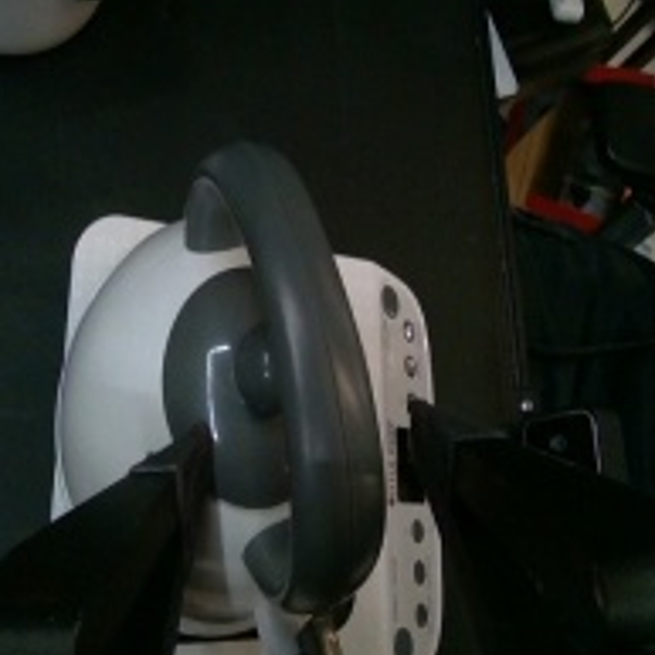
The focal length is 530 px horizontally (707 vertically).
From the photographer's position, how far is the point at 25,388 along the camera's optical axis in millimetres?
231

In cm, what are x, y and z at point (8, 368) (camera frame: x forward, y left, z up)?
(23.0, 14.3, -1.4)

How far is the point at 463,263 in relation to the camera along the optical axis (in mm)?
337

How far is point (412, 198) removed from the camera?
332mm

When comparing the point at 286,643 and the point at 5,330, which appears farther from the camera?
the point at 5,330

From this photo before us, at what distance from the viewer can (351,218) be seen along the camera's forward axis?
31.3cm

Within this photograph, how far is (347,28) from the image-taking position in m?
0.340

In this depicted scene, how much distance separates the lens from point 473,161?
35.6 centimetres

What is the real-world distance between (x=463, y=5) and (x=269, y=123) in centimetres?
17.0

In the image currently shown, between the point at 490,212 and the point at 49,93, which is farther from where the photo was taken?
the point at 490,212

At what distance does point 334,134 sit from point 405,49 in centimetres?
7.6

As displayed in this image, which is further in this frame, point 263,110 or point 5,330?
point 263,110

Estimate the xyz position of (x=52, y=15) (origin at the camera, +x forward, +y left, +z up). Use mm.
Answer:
(244, 128, 110)

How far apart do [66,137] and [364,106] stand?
0.172 m

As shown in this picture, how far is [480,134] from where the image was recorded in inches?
14.29

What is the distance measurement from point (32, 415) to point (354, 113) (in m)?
0.219

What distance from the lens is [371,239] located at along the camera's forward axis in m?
0.315
